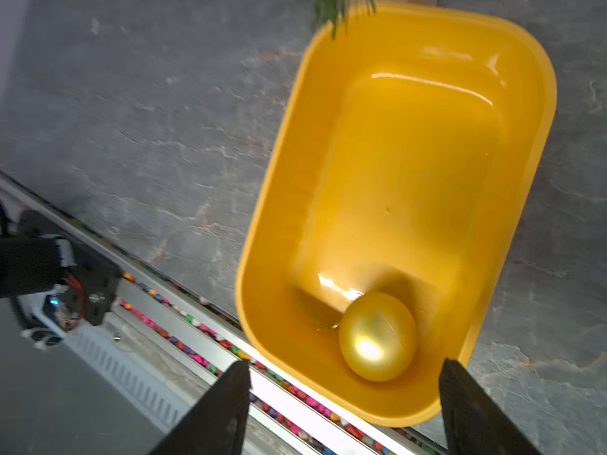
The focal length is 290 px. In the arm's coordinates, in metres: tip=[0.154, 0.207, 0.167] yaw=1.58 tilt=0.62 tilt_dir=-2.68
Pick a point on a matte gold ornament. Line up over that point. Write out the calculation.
Matte gold ornament: at (377, 337)
Spot straight below the gripper: (395, 304)
Error right in the image ≈ -0.011 m
Error up in the image ≈ -0.020 m
Image right, in the arm's axes = (cos(yaw), sin(yaw)) = (cos(1.58), sin(1.58)) = (-0.009, 1.000)
Image up, in the arm's axes = (-sin(yaw), cos(yaw)) = (-1.000, -0.009)
Move = error right · image right + error up · image up = -0.011 · (-0.009, 1.000) + (-0.020) · (-1.000, -0.009) = (0.020, -0.011) m
New position = tip + move = (0.154, 0.207) + (0.020, -0.011) = (0.174, 0.196) m
Length of the move = √(0.020² + (-0.011)²) = 0.023 m
Lined up to begin with (within 0.02 m)? 0.023 ≥ 0.02, so no
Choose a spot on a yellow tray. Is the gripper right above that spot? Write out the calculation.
Yellow tray: at (266, 213)
Spot straight below the gripper: (395, 304)
Error right in the image ≈ -0.094 m
Error up in the image ≈ 0.062 m
Image right, in the arm's axes = (cos(yaw), sin(yaw)) = (cos(1.58), sin(1.58)) = (-0.009, 1.000)
Image up, in the arm's axes = (-sin(yaw), cos(yaw)) = (-1.000, -0.009)
Move = error right · image right + error up · image up = -0.094 · (-0.009, 1.000) + 0.062 · (-1.000, -0.009) = (-0.061, -0.095) m
New position = tip + move = (0.154, 0.207) + (-0.061, -0.095) = (0.093, 0.112) m
Length of the move = √((-0.061)² + (-0.095)²) = 0.113 m
Lined up (within 0.02 m)? 0.113 ≥ 0.02, so no
